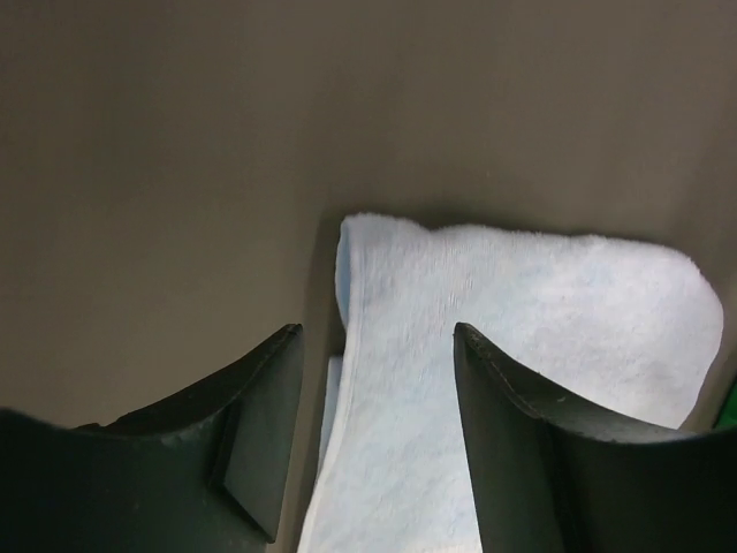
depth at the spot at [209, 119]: 20 cm
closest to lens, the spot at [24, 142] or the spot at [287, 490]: the spot at [24, 142]
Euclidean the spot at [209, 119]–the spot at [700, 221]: 37 cm
